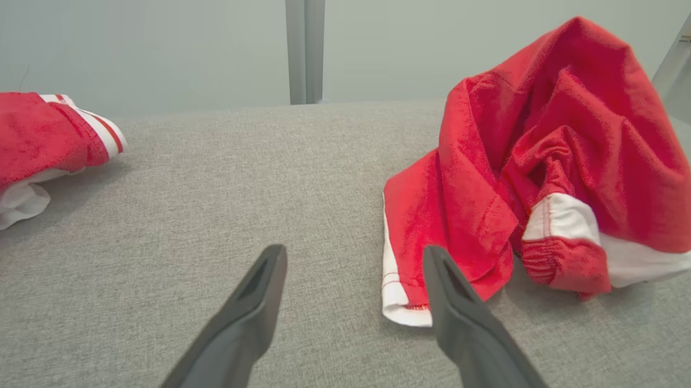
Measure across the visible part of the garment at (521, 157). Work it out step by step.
True size ≈ 12.3 cm
Opposite edges: (504, 61), (544, 284)
Size in pixels = √((544 − 504)² + (284 − 61)²) = 227 px
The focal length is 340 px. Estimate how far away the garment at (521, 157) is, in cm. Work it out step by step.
Distance = focal length × true size ÷ size in pixels = 340 × 12.3 ÷ 227 = 18.4 cm
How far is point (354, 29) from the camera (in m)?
0.632
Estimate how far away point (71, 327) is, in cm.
15.6
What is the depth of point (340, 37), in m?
0.635
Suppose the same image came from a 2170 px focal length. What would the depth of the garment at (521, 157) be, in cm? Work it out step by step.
Distance = focal length × true size ÷ size in pixels = 2170 × 12.3 ÷ 227 = 117.6 cm
